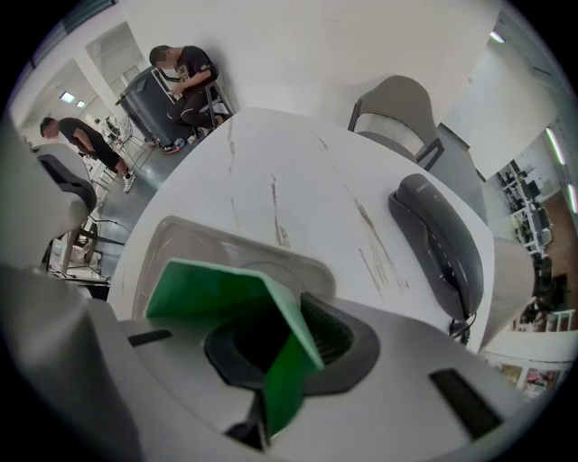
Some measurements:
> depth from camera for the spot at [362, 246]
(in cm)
14.8 cm
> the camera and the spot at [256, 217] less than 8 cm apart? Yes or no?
no
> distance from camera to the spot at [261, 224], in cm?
16.0 cm
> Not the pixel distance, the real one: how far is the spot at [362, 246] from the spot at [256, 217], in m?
0.131 m
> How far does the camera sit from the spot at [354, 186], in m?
0.175 m
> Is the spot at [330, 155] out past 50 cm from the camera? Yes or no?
no
